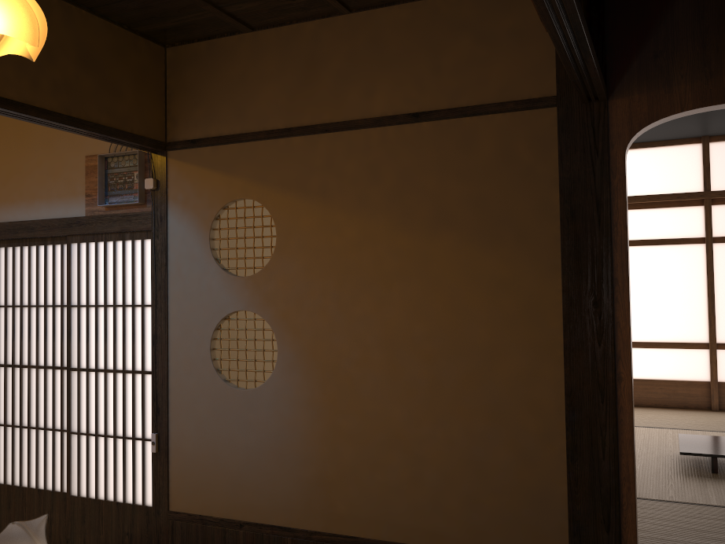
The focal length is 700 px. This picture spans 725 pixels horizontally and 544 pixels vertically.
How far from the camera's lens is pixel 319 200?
353 centimetres

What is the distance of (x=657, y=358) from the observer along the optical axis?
415 inches

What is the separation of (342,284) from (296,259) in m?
0.29

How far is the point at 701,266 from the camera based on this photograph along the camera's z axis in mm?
10437

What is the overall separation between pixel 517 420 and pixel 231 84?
89.6 inches

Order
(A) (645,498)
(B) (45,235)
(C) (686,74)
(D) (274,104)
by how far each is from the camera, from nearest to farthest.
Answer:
(C) (686,74), (D) (274,104), (A) (645,498), (B) (45,235)

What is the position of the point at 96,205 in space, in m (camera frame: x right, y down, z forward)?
(-1.58, -0.39, 4.12)

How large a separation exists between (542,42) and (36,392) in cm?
358

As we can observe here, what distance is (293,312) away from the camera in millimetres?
3584

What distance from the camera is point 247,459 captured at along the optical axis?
3684 mm

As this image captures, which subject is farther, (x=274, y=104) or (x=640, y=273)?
(x=640, y=273)

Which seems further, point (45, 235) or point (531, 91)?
point (45, 235)

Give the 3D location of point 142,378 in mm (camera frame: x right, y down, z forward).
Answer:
(-1253, 607, 3987)

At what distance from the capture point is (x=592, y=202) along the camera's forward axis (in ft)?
9.84

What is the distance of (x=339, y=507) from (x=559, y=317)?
1.43m

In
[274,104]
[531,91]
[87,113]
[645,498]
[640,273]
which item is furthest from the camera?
[640,273]

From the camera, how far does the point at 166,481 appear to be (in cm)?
388

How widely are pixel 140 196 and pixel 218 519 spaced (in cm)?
183

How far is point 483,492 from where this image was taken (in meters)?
3.18

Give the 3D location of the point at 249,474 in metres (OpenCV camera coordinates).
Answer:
(-0.59, 1.06, 3.68)

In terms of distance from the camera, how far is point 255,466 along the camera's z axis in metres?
3.66

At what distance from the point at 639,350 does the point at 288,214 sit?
8547mm

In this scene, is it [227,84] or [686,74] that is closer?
[686,74]
